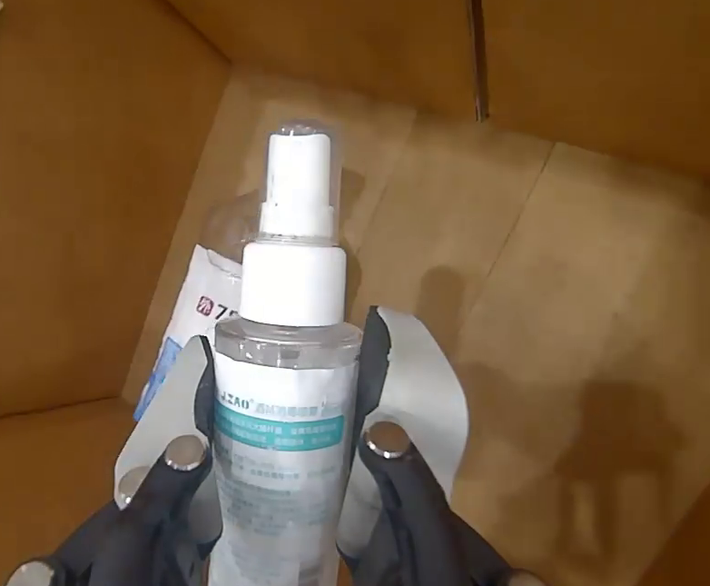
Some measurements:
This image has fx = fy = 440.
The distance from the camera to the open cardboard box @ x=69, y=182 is 19.1 centimeters.
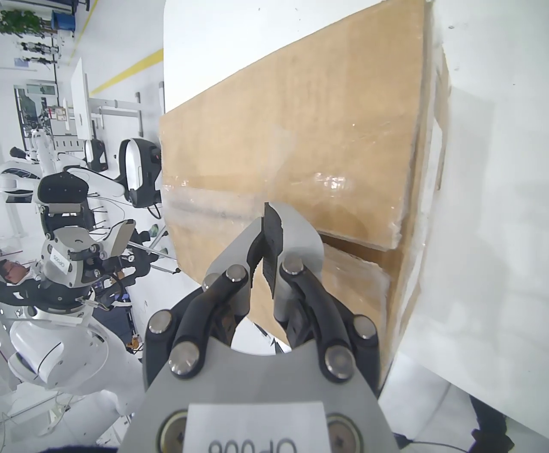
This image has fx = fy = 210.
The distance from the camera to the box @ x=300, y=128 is 12.8 centimeters.
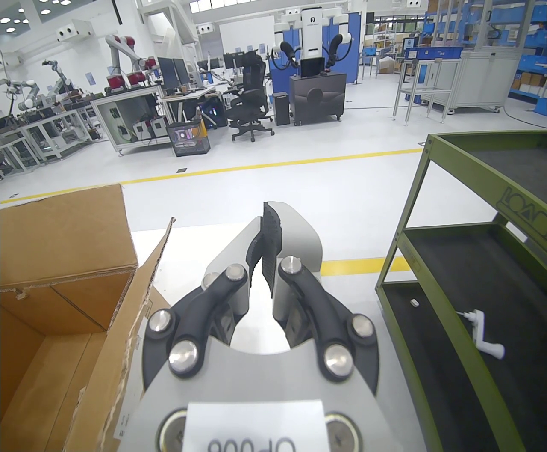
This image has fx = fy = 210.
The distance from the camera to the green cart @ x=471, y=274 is 55.9 centimeters.
